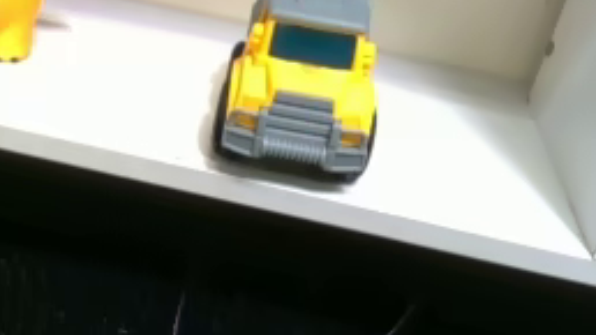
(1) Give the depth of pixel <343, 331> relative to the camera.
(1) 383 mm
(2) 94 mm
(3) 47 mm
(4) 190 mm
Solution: 1
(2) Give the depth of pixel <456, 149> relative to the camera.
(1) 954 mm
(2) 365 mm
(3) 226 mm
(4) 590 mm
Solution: 2
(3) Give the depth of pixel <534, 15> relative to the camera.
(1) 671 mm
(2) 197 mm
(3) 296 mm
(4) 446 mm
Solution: 4
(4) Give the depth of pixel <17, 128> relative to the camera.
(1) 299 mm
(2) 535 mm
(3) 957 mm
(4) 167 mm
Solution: 1
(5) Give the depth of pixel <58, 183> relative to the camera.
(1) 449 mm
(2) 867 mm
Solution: 1
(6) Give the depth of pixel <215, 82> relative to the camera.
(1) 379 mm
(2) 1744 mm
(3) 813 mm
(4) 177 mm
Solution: 1
